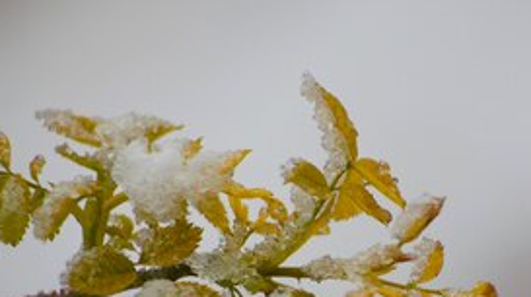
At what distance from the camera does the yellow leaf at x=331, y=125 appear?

Maybe 21.0 cm.

